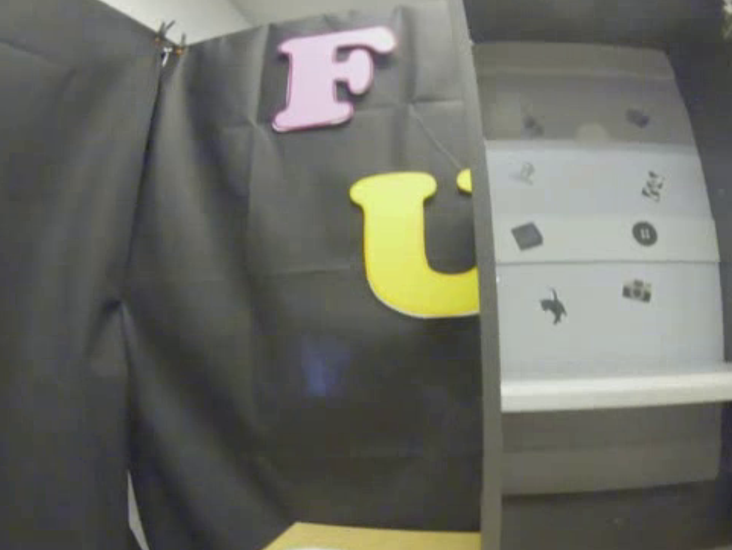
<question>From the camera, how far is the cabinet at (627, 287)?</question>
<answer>That's 63.9 centimeters.</answer>
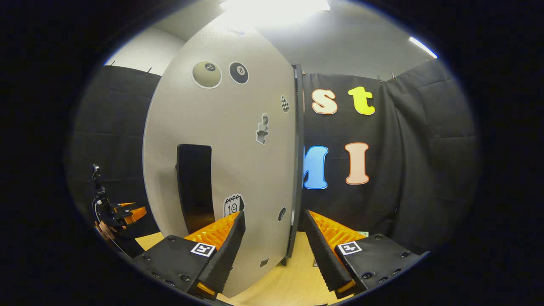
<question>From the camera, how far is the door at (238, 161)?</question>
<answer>That's 19.5 centimeters.</answer>
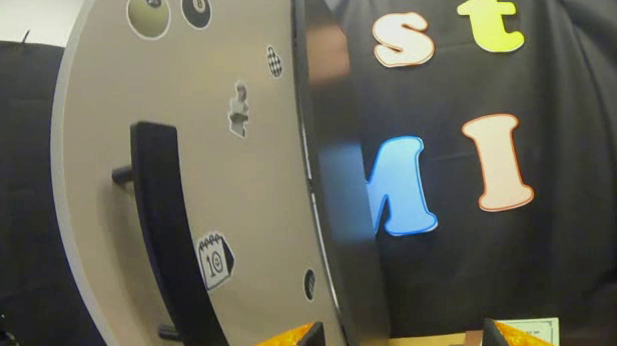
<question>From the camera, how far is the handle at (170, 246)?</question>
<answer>That's 15.0 centimeters.</answer>
